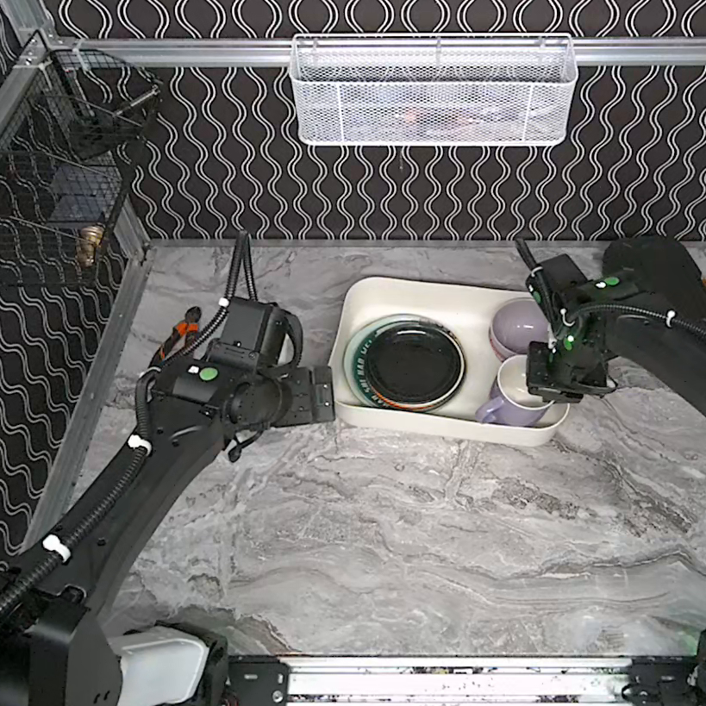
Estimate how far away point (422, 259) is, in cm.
120.4
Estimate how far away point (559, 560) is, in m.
0.859
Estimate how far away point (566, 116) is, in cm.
92.8
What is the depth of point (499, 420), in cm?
91.1
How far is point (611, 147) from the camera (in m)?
1.106
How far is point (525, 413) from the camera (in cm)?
87.4
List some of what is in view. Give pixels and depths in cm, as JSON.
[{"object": "white wire mesh basket", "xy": [512, 96], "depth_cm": 96.3}, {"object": "black zipper case", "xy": [675, 269], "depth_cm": 111.0}]
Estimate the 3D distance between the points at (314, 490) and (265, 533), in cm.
8.6
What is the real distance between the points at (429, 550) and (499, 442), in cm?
19.2
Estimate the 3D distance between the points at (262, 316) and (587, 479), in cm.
55.7
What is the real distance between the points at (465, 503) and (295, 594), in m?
0.259
